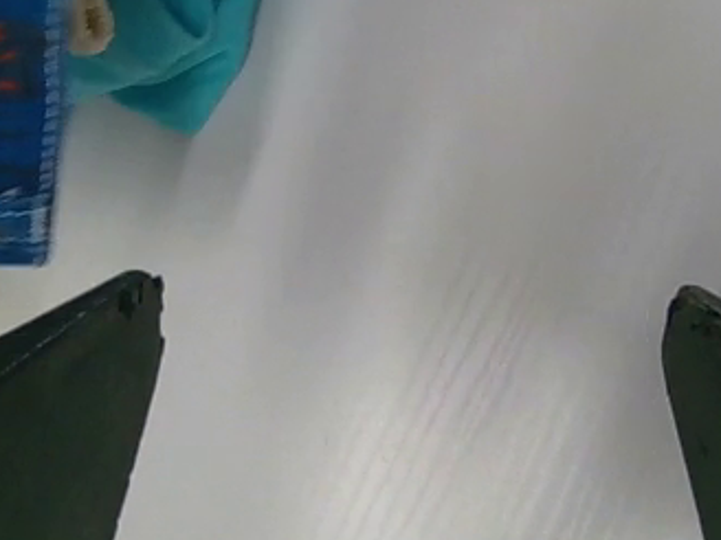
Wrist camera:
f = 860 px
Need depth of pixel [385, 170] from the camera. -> About 237 millimetres
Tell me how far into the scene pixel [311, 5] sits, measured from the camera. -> About 252 millimetres
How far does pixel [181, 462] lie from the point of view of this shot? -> About 271 millimetres
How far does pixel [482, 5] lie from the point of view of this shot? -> About 223 millimetres
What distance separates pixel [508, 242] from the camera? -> About 217 millimetres
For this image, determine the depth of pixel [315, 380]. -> About 246 millimetres
